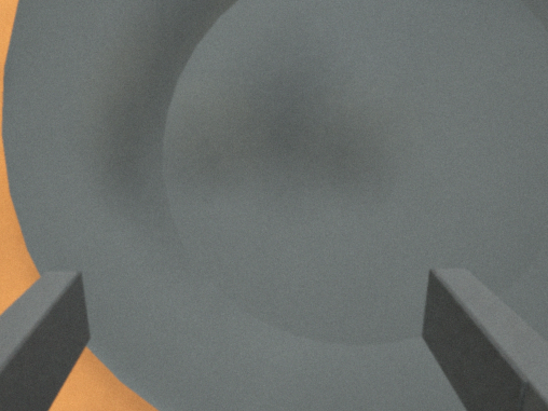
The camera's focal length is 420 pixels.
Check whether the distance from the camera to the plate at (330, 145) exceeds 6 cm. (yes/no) yes
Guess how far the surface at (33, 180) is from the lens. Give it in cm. 14.2 cm
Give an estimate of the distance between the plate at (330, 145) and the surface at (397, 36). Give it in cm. 4.1 cm
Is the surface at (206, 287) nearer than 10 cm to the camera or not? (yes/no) no
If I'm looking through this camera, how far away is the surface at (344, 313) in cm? 16.8 cm
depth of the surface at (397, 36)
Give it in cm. 13.4 cm
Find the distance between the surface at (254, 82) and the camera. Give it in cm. 13.9 cm
